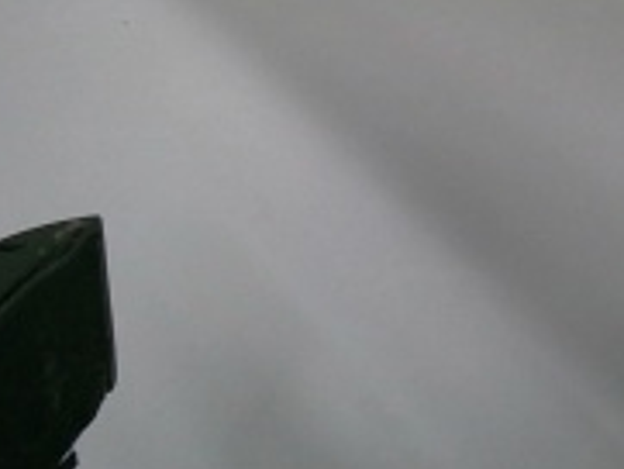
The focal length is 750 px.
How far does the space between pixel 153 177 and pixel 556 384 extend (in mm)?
98

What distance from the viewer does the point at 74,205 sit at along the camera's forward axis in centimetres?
17.4

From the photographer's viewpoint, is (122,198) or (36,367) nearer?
(36,367)

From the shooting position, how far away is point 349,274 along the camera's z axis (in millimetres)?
152

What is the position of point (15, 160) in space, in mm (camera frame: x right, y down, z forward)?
(-69, -18, 184)

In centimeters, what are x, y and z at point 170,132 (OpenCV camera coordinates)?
(-3.3, -2.4, 18.1)

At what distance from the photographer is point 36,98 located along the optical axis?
19.5 centimetres

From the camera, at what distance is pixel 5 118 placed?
193 mm

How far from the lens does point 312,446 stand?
134 millimetres

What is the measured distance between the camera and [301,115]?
177mm

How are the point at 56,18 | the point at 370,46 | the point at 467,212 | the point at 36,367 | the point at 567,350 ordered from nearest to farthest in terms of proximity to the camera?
the point at 36,367
the point at 567,350
the point at 467,212
the point at 370,46
the point at 56,18

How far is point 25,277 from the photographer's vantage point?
77mm

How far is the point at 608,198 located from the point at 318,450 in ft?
0.25

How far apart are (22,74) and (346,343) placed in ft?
0.38

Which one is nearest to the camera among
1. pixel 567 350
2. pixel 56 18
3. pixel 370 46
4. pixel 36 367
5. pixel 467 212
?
pixel 36 367

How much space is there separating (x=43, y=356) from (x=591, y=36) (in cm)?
15.0

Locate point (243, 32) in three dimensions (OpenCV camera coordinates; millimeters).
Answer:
(-18, -53, 197)

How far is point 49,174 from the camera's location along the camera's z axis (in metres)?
0.18

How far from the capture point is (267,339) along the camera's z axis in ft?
0.48

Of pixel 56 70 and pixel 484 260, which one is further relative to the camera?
pixel 56 70

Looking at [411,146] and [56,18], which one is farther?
[56,18]

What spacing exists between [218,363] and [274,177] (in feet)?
0.14

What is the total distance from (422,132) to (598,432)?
0.247 ft
